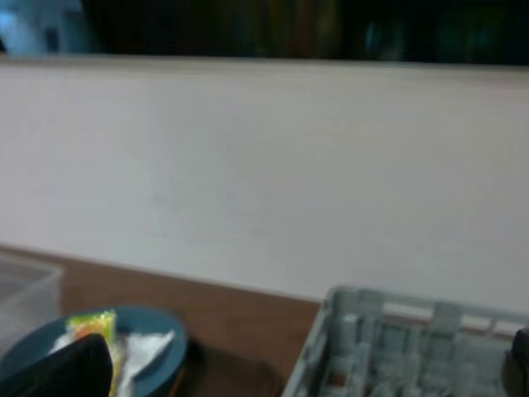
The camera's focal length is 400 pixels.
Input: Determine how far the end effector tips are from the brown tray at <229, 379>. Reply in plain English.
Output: The straight-line distance between the gripper tips and the brown tray at <229, 379> is 44.5 centimeters.
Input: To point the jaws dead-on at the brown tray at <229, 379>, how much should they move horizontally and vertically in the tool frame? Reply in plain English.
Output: The sideways and vertical offset from the gripper's axis to the brown tray at <229, 379> is 9.2 centimeters left and 31.6 centimeters down.
